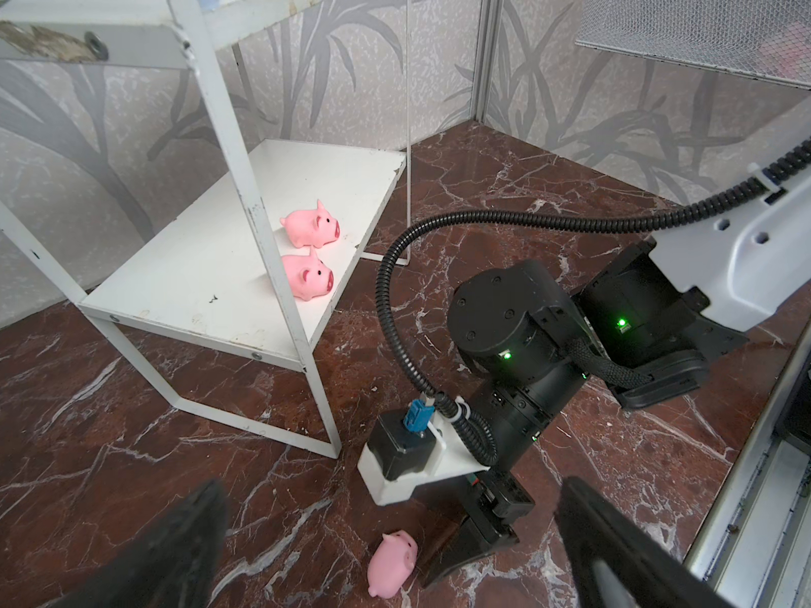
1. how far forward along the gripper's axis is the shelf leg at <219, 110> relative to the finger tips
That'd be 7.7 cm.
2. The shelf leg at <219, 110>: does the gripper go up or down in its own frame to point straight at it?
Shift up.
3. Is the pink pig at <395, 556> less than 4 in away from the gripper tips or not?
no
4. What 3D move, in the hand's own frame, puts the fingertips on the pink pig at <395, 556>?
It's 0.5 cm right, 20.6 cm down and 9.9 cm forward.
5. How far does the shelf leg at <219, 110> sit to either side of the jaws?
For the shelf leg at <219, 110>: 6.0 cm left.
